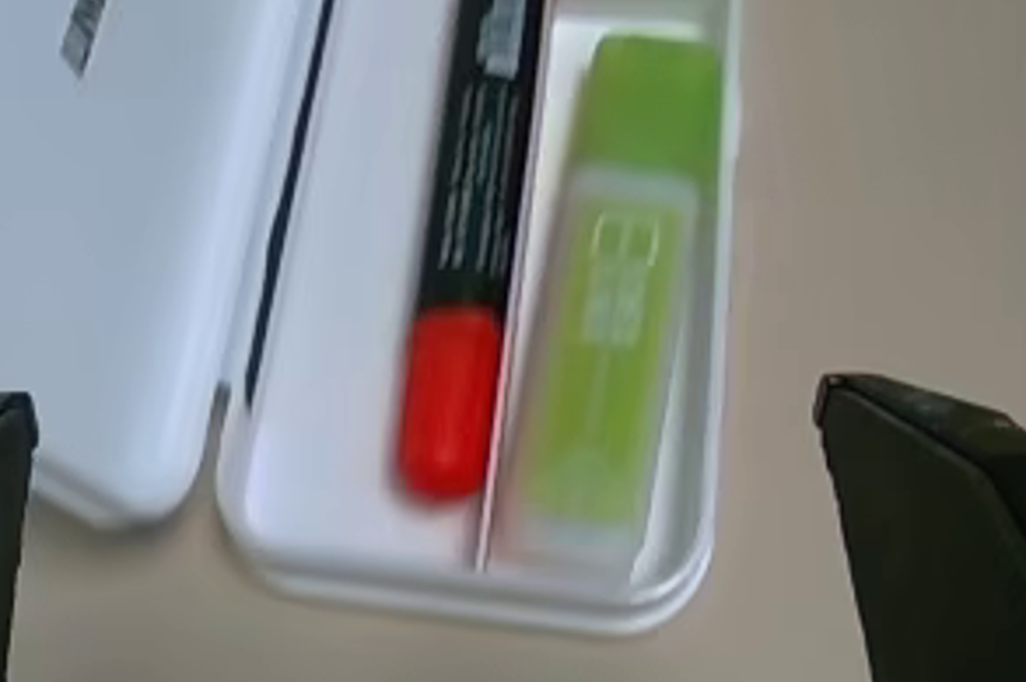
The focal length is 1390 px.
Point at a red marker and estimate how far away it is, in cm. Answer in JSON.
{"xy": [456, 344], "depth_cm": 25.1}
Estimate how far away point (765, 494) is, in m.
0.247
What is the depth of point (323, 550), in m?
0.245
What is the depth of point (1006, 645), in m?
0.090
